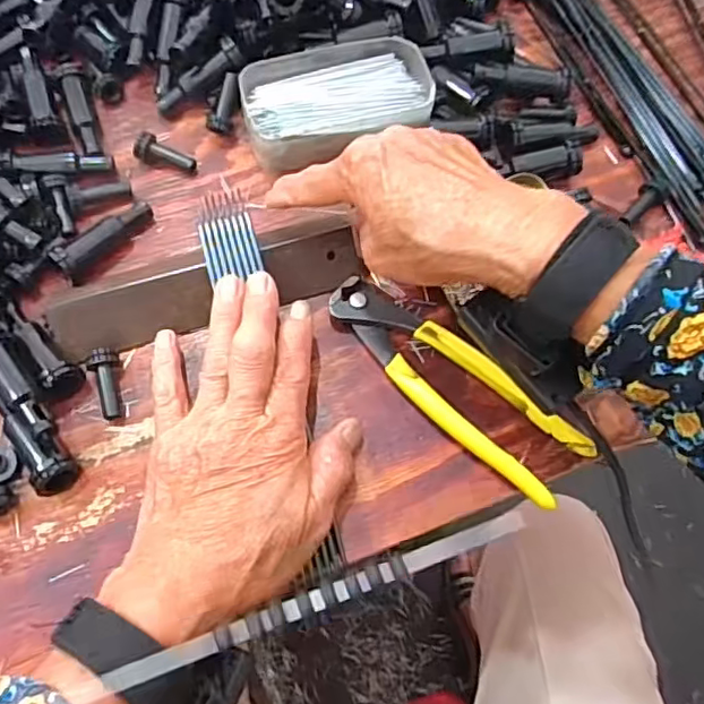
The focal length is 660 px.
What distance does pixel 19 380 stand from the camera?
34.1 centimetres

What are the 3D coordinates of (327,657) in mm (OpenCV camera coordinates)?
(-36, 453, 981)

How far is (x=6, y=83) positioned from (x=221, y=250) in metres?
0.211

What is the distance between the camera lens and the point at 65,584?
32.9 centimetres

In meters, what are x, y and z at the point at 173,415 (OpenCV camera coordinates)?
(-0.093, 0.033, 0.344)

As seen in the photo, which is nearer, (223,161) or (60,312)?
(60,312)

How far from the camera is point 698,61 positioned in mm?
482

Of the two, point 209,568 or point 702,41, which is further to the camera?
point 702,41

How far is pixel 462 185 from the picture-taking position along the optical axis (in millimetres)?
300

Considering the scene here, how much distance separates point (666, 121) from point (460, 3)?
0.165 meters

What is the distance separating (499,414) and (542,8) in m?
0.309

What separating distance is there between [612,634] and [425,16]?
0.469 meters

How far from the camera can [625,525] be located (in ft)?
3.595

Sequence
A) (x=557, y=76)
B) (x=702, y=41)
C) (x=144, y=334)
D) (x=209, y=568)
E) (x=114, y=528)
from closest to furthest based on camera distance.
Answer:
1. (x=209, y=568)
2. (x=114, y=528)
3. (x=144, y=334)
4. (x=557, y=76)
5. (x=702, y=41)

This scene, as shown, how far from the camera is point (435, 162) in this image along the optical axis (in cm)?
31.1

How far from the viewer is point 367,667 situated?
977 millimetres

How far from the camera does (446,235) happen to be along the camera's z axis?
0.295 m

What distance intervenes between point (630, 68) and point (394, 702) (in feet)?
2.859

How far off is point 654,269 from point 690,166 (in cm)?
21.8

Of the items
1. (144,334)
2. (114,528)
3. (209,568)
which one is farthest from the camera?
(144,334)

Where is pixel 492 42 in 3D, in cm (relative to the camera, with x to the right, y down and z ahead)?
(9.5, -20.8, 44.5)

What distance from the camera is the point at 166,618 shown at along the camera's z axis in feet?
0.940

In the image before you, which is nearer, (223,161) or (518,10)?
(223,161)
